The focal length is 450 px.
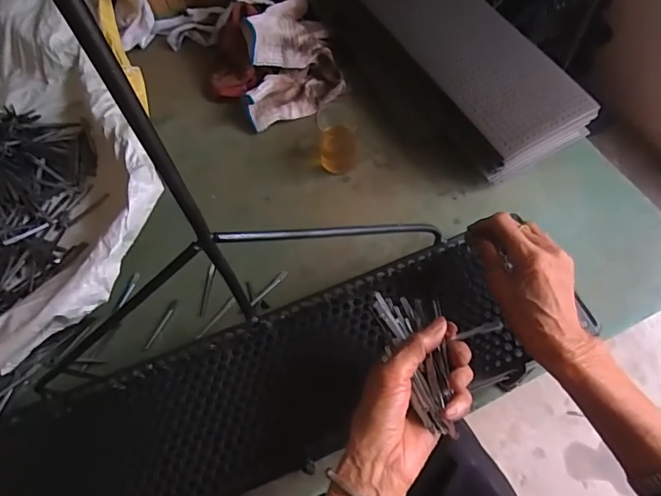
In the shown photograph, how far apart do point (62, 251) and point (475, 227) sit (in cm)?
51.7

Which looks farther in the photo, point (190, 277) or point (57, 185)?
point (57, 185)

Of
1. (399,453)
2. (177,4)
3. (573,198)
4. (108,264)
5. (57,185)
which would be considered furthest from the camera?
(177,4)

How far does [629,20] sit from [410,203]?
120.9 centimetres

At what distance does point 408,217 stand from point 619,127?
3.947 ft

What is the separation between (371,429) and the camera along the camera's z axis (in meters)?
0.322

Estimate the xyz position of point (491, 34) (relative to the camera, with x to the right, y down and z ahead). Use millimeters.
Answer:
(216, -286, 600)

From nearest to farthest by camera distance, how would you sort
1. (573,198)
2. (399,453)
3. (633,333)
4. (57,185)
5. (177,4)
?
1. (399,453)
2. (573,198)
3. (57,185)
4. (177,4)
5. (633,333)

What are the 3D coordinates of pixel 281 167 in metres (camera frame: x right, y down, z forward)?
(-0.069, -0.113, 0.630)

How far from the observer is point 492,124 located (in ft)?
1.820

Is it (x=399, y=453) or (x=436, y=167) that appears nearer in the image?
(x=399, y=453)

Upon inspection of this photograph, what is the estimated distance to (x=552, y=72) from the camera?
0.580 meters

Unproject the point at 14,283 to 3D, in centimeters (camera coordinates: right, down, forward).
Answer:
(-40.0, 4.5, 56.5)

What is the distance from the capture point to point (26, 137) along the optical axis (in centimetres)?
64.5

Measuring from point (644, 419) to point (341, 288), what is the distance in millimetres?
274

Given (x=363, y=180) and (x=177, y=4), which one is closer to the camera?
(x=363, y=180)

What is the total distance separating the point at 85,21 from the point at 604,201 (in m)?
0.567

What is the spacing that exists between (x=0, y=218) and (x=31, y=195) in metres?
0.048

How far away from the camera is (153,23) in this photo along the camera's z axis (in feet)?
2.463

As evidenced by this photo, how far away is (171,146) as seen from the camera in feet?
2.108

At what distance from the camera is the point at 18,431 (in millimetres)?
466

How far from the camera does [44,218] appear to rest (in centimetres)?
60.7

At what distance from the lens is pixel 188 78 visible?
733 mm
